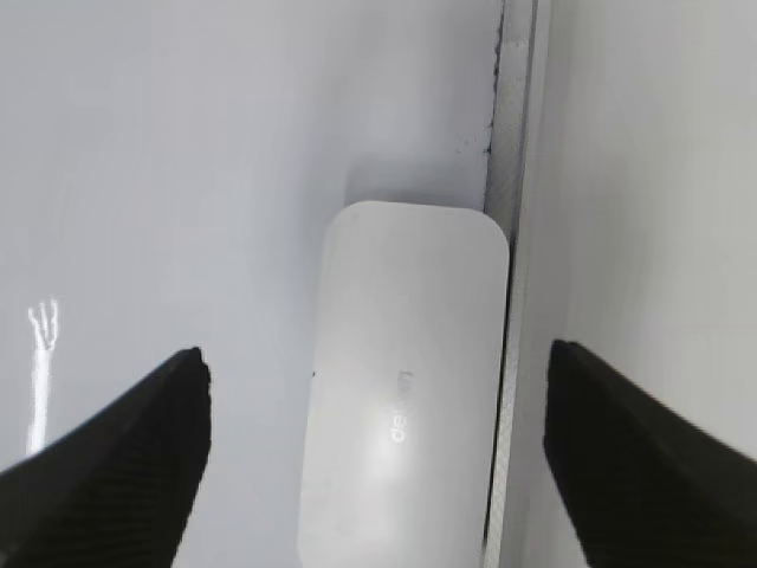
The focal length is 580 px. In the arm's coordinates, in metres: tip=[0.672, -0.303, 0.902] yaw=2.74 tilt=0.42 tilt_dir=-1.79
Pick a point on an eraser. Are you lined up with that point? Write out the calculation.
Eraser: pixel (406, 389)
Where the gripper would land: (390, 328)
Offset right in the image ≈ 0.006 m
Offset up in the image ≈ -0.021 m
Image right, in the arm's axes = (cos(yaw), sin(yaw)) = (cos(2.74), sin(2.74)) = (-0.920, 0.391)
Image up, in the arm's axes = (-sin(yaw), cos(yaw)) = (-0.391, -0.920)
Move = offset right * image right + offset up * image up = 0.006 * (-0.920, 0.391) + (-0.021) * (-0.391, -0.920) = (0.003, 0.022) m
New position = tip + move = (0.672, -0.303) + (0.003, 0.022) = (0.675, -0.281) m
Length of the move = sqrt(0.003^2 + 0.022^2) = 0.022 m
Lined up (within 0.02 m)? 0.022 >= 0.02, so no
